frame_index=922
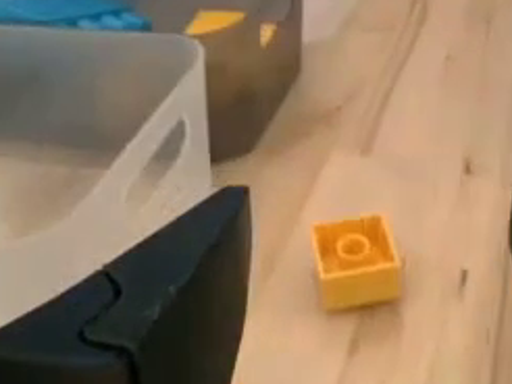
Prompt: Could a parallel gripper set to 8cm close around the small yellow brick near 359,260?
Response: Yes

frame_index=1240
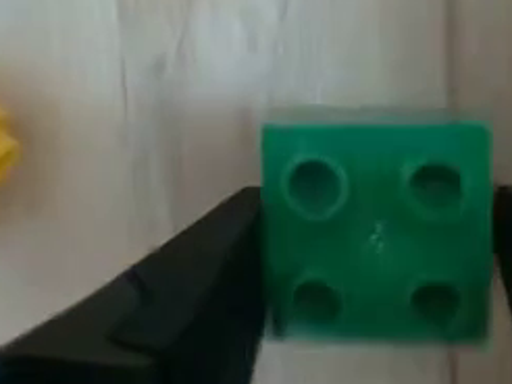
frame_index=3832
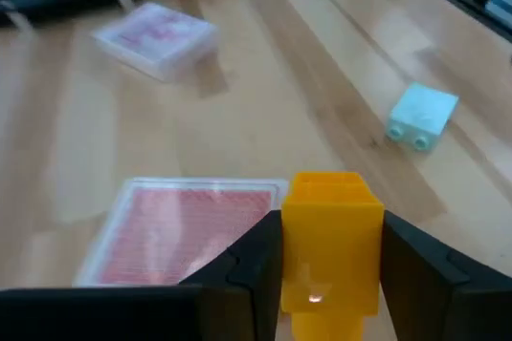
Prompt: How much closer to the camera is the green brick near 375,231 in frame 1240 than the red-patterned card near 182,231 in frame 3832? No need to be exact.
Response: 6cm

